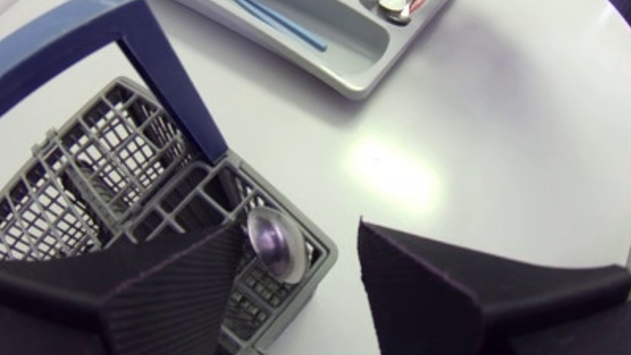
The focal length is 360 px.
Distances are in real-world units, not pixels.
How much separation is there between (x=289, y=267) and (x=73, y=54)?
3.24 inches

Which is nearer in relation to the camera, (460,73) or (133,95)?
(133,95)

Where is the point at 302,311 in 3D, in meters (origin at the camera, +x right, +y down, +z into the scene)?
(-0.009, 0.093, 0.237)

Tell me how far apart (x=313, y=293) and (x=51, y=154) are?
18.5 centimetres

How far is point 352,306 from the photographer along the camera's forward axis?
24.0 centimetres

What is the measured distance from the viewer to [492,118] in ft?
1.026

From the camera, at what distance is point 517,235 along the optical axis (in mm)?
263

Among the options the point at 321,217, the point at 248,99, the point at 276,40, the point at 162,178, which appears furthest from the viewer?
the point at 248,99

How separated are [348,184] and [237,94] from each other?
130mm

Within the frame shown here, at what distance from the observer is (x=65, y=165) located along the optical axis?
0.477 ft

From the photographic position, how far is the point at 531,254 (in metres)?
0.256

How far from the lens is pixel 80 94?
12.18 inches

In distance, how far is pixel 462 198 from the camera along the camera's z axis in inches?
10.89

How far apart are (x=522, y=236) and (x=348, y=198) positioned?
5.98 inches

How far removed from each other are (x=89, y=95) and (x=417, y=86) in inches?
13.00

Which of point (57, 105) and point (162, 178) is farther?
point (57, 105)

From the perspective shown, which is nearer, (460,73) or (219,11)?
(219,11)

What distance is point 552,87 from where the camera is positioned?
33.5 cm

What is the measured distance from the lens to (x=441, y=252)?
71 millimetres

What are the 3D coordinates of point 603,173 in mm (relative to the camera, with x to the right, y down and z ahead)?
(303, 6, 290)

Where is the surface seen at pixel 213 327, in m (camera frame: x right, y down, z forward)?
(-0.027, 0.040, 0.087)

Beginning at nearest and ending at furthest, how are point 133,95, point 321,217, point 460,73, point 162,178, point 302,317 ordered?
1. point 162,178
2. point 133,95
3. point 302,317
4. point 321,217
5. point 460,73

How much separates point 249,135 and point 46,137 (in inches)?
6.70
